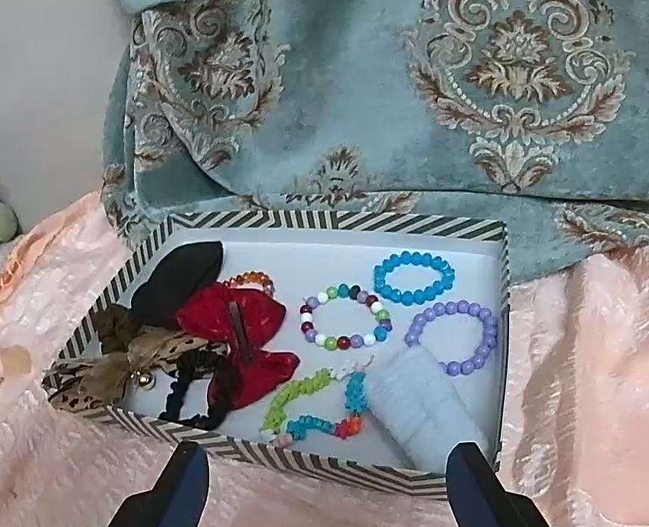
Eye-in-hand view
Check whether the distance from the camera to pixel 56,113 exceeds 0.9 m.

Nope.

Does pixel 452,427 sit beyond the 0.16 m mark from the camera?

Yep.

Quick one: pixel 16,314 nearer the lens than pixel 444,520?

Nope.

